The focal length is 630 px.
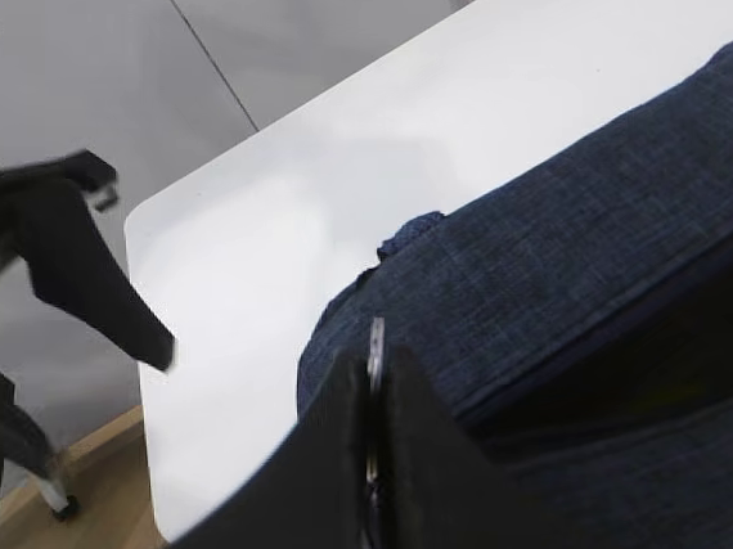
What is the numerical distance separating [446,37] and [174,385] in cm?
47.2

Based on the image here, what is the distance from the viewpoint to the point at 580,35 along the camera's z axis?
594 millimetres

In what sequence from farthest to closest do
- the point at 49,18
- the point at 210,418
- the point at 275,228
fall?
the point at 49,18
the point at 275,228
the point at 210,418

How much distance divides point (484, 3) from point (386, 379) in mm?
716

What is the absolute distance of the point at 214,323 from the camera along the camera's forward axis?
538 mm

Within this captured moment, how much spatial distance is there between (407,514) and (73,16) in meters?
1.06

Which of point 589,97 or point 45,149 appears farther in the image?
point 45,149

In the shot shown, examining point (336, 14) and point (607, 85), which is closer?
point (607, 85)

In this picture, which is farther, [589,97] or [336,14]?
[336,14]

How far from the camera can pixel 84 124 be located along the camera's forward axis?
106.7cm

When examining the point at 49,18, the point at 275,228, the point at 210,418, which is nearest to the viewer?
the point at 210,418

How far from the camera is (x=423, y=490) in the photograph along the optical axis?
2.90 inches

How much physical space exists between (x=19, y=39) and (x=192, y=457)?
2.612ft

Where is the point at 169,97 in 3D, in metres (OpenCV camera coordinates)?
(-0.331, -0.298, 1.061)

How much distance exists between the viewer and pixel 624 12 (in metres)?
0.59

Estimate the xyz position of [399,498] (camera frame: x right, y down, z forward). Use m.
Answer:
(0.004, 0.026, 0.074)

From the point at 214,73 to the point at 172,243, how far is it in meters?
0.49

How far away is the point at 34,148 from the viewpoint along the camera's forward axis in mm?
1074

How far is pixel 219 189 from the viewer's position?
2.264 feet

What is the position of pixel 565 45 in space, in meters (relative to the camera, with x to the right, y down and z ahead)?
(0.188, -0.217, 0.593)

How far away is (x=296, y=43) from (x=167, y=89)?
0.23m

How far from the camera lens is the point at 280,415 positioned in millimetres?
441

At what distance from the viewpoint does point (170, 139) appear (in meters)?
1.11
